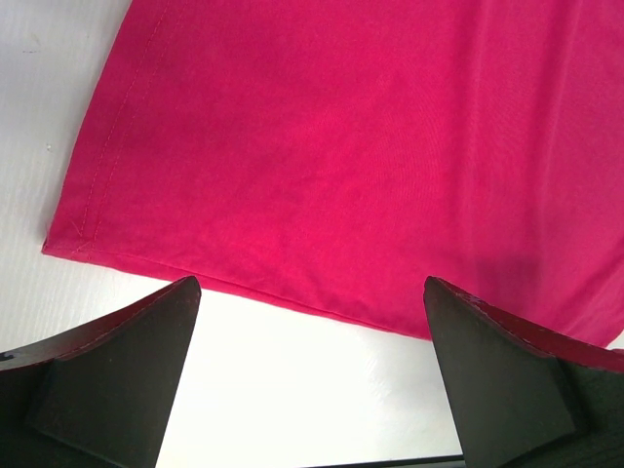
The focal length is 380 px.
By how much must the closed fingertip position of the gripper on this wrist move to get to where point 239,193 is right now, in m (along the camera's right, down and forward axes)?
(-0.041, -0.044, 0.071)

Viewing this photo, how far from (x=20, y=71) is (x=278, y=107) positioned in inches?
4.54

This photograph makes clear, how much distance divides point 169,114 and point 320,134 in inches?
3.26

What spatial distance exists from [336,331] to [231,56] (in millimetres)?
207

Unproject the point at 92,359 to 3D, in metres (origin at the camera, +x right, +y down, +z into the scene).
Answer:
(-0.046, 0.025, 0.078)

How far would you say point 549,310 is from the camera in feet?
1.31

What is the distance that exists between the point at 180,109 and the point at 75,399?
15.3 centimetres

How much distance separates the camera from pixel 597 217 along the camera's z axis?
360 mm

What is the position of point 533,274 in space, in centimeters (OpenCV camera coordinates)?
(20.9, 3.3, 36.1)

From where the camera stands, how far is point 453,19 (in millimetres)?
220

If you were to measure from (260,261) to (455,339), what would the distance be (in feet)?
0.49

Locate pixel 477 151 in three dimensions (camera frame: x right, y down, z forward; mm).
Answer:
(115, -62, 268)

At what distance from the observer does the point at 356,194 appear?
25.0cm

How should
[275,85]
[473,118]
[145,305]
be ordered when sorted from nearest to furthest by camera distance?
[145,305] → [275,85] → [473,118]

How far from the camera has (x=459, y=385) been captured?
0.11 m

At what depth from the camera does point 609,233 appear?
380mm

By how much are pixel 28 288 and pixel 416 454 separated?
1.410ft

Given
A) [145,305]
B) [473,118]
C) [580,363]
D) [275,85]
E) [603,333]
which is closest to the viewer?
[580,363]

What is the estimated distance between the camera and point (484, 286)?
1.114 ft

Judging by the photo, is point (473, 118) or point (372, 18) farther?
point (473, 118)

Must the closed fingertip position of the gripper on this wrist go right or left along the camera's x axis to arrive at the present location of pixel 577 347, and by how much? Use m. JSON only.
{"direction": "right", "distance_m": 0.057}

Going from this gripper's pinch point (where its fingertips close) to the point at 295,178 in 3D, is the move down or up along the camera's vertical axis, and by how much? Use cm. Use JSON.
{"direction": "up", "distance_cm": 5.4}

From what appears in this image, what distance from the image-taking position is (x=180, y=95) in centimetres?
18.7

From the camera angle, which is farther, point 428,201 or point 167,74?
point 428,201

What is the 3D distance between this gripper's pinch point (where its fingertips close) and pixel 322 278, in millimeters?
120

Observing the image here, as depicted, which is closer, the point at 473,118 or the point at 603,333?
the point at 473,118

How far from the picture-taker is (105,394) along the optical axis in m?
0.08
